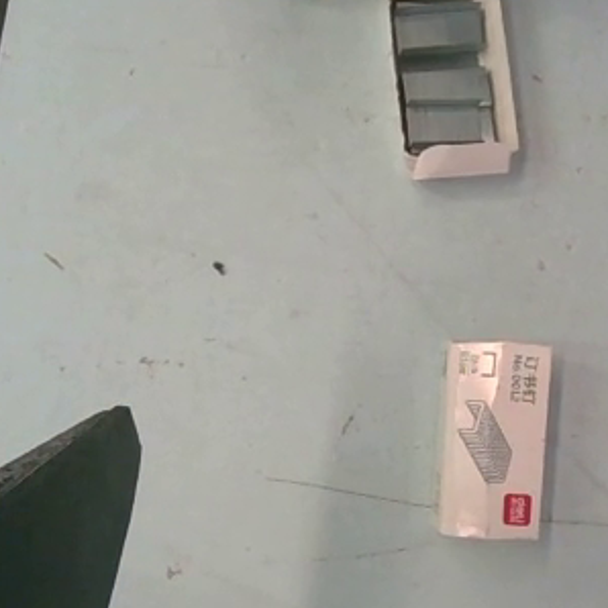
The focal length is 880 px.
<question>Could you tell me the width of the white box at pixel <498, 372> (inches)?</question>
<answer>Somewhere near 1.1 in.</answer>
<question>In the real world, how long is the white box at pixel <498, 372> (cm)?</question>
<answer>It measures roughly 5.3 cm.</answer>
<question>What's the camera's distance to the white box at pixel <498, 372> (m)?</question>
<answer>It's 0.242 m away.</answer>
